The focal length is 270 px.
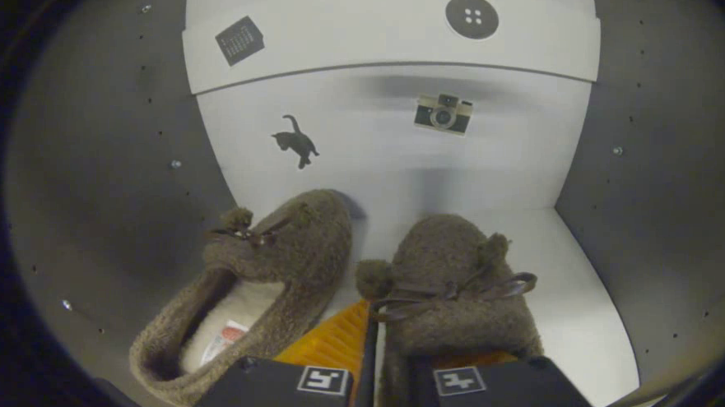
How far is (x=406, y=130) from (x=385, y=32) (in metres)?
0.09

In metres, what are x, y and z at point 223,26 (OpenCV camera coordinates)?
(-0.117, -0.154, 0.137)

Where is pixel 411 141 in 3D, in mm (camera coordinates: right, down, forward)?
(37, -56, 200)

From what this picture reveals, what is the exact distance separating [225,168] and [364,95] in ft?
0.50

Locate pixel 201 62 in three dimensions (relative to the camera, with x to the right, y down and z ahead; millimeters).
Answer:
(-140, -130, 157)

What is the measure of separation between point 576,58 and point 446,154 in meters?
0.15

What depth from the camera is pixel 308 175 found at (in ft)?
0.76

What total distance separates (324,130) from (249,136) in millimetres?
68

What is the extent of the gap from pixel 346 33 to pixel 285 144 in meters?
0.11

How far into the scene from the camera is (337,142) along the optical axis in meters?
0.21

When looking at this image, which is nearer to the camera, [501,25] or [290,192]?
[501,25]

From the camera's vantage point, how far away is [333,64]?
6.35 inches

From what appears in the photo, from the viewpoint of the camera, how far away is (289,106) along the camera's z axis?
0.19 m

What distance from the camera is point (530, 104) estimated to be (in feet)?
0.54

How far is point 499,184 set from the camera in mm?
223

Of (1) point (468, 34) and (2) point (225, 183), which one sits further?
(2) point (225, 183)

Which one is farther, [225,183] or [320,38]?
[225,183]

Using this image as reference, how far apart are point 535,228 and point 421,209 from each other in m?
0.12

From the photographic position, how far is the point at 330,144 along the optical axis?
20.7 centimetres

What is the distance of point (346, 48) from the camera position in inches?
5.98

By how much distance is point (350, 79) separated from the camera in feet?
0.55
